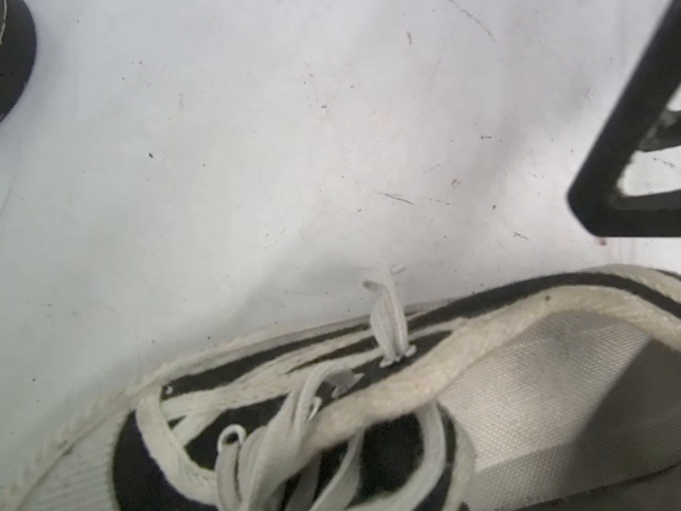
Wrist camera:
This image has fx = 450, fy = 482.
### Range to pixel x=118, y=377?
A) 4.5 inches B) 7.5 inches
B) 7.5 inches

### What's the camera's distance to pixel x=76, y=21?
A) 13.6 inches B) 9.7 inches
B) 9.7 inches

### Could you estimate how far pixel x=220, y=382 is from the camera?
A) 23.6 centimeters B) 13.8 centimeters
B) 13.8 centimeters

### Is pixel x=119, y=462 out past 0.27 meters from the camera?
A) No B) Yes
A) No

